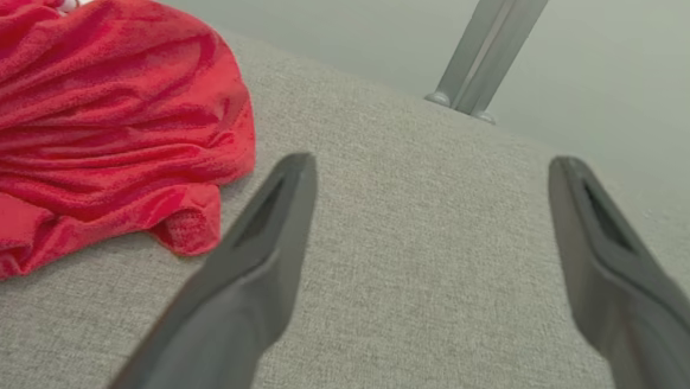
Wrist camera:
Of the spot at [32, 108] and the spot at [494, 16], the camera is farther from the spot at [494, 16].
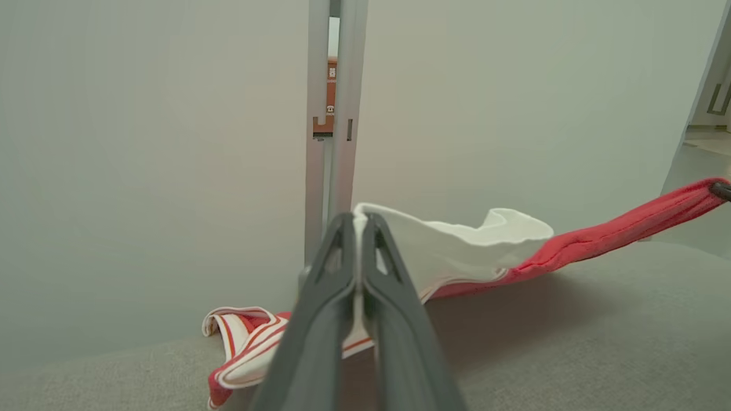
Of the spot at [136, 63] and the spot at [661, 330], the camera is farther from the spot at [136, 63].
